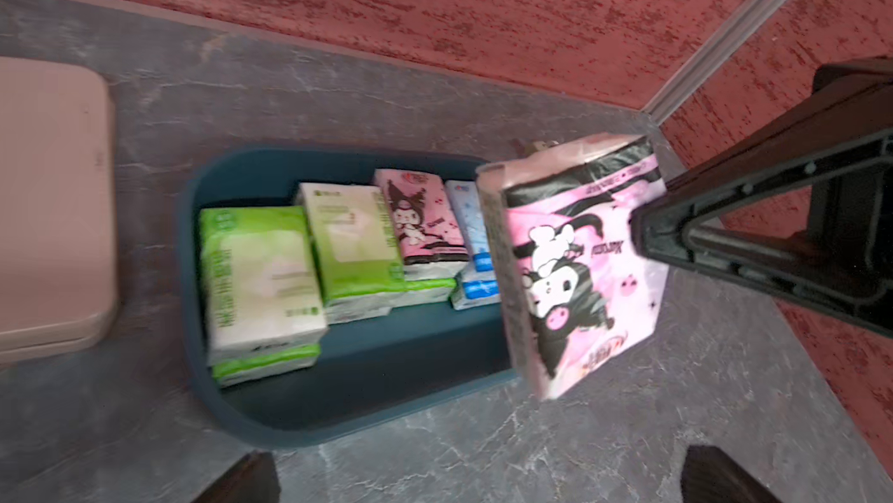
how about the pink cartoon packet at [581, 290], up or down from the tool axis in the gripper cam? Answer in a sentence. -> The gripper should go up.
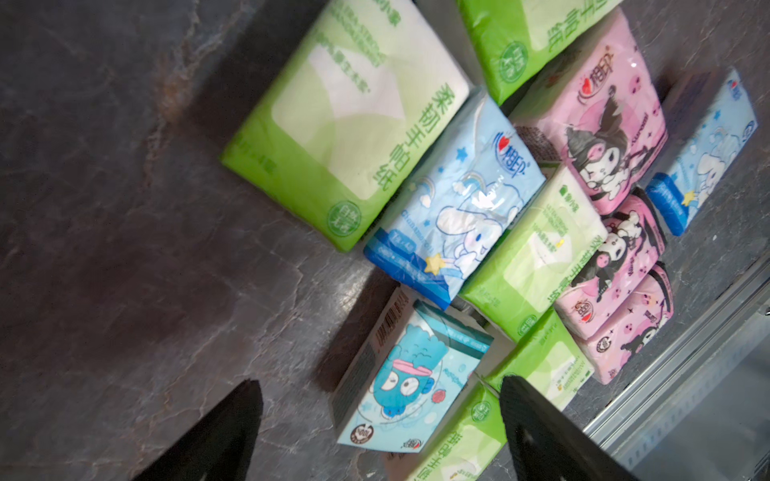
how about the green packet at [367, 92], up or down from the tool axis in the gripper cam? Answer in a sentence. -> The gripper should go up.
